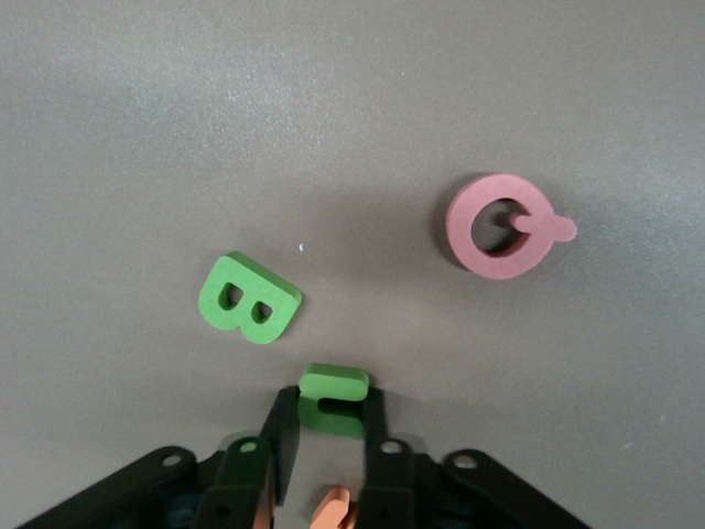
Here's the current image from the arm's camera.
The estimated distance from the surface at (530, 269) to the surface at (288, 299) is 81 millimeters.
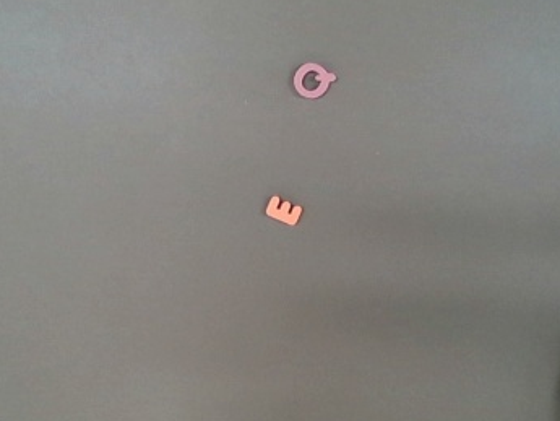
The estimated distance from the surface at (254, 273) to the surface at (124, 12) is 283 millimeters.
